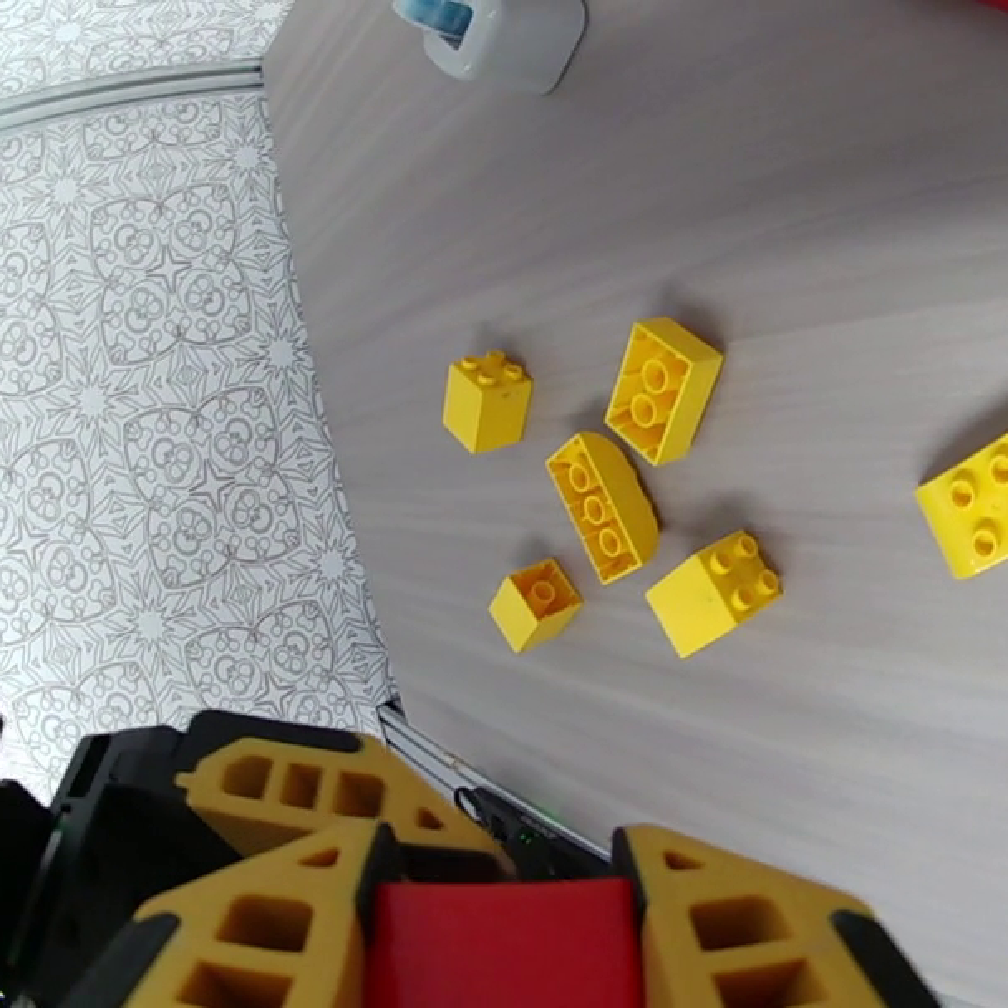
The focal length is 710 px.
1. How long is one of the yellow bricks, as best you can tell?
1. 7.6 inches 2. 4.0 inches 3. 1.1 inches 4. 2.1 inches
4
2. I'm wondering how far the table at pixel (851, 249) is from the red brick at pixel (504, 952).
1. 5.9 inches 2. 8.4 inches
2
